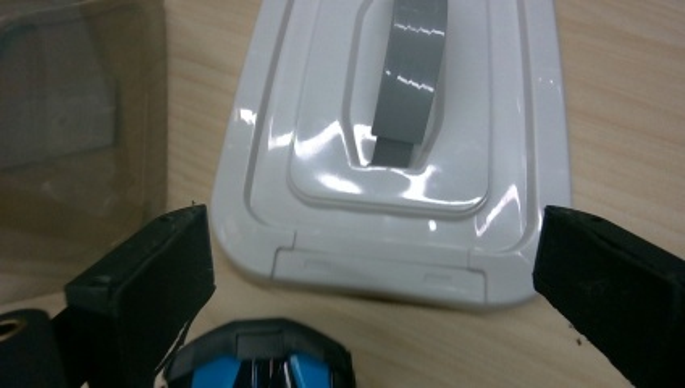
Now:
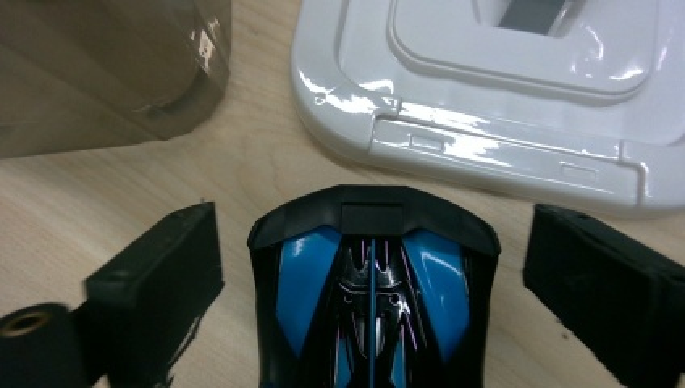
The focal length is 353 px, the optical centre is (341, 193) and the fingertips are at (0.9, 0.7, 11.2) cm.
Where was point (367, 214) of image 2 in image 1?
[256, 342]
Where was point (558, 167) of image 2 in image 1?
[422, 277]
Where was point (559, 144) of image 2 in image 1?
[422, 258]
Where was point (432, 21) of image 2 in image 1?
[320, 166]
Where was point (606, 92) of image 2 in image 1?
[456, 211]
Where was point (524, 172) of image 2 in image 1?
[397, 283]
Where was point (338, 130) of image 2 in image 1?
[247, 262]
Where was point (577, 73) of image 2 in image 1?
[433, 197]
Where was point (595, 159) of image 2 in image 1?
[450, 268]
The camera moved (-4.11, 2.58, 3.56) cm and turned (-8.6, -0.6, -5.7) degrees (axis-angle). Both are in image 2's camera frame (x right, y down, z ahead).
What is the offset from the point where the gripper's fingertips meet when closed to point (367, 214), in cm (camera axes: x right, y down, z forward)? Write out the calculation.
In image 1: (256, 342)
Lens distortion: small
Without the rotation = (256, 342) rotated by (8.6, 0.6, 5.7) degrees = (253, 274)
Parallax in x = 253 - 367 = -114 px
Pixels from centre = 253 - 341 = -88 px
Depth = (focal length × move right - pixels from centre × move ahead) / parallax = (353 × (-4.11) - (-88) × 3.56) / (-114) = (-1450.83 - (-313.28)) / (-114) = -1137.55 / (-114) = 10.0 cm
Right of the camera = (x - centre x) × depth / focal length = (367 - 341) × 10.0 / 353 = 0.7 cm
Down from the camera = (y - centre y) × depth / focal length = (214 - 193) × 10.0 / 353 = 0.6 cm
Offset = (right, down, depth) - fingertips = (0.7, 0.6, 10.0) - (0.9, 0.7, 11.2) = (-0.2, -0.1, -1.2) cm
Is that point where the fingertips would close? yes
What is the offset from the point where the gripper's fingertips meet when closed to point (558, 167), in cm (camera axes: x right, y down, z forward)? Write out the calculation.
In image 1: (422, 277)
Lens distortion: small
Without the rotation = (422, 277) rotated by (8.6, 0.6, 5.7) degrees = (418, 230)
Parallax in x = 418 - 558 = -140 px
Pixels from centre = 418 - 341 = 77 px
Depth = (focal length × move right - pixels from centre × move ahead) / parallax = (353 × (-4.11) - 77 × 3.56) / (-140) = (-1450.83 - 274.12) / (-140) = -1724.95 / (-140) = 12.3 cm
Right of the camera = (x - centre x) × depth / focal length = (558 - 341) × 12.3 / 353 = 7.6 cm
Down from the camera = (y - centre y) × depth / focal length = (167 - 193) × 12.3 / 353 = -0.9 cm
Offset = (right, down, depth) - fingertips = (7.6, -0.9, 12.3) - (0.9, 0.7, 11.2) = (6.7, -1.6, 1.1) cm
Is that point where the fingertips would close? no
